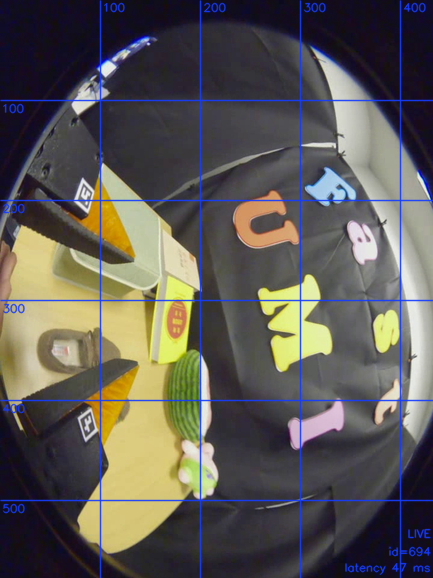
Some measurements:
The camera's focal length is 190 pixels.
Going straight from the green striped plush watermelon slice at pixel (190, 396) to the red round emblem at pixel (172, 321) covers 9.3in.
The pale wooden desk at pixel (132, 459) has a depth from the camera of 10.3in.
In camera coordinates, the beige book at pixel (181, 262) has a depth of 27.3in.
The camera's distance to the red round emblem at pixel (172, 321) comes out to 22.7in.
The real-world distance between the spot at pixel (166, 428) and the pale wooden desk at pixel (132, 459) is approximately 7.7in.
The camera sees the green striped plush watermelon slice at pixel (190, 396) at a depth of 18.2in.
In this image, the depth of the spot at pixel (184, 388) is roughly 19.1in.
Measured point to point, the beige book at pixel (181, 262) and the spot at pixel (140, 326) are 11.4in apart.
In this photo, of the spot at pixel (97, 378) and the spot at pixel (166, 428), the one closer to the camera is the spot at pixel (97, 378).
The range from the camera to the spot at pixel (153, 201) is 42.7in.
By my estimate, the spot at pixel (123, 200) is 15.1in from the camera.
